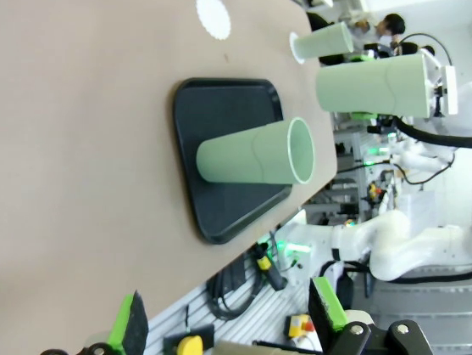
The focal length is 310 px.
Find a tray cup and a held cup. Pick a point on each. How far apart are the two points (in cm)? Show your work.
Tray cup: at (258, 149), depth ≈ 38.5 cm
Held cup: at (372, 87), depth ≈ 35.2 cm
Gap in the image plane ≈ 17.2 cm
Depth gap = 38.5 − 35.2 = 3.3 cm
Total distance = √(gap in the image plane² + depth gap²) = √(17.2² + 3.3²) = 17.5 cm
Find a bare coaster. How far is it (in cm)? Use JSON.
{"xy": [213, 14], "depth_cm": 52.5}
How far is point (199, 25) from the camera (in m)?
0.493
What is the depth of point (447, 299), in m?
2.856
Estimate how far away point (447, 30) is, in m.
3.255
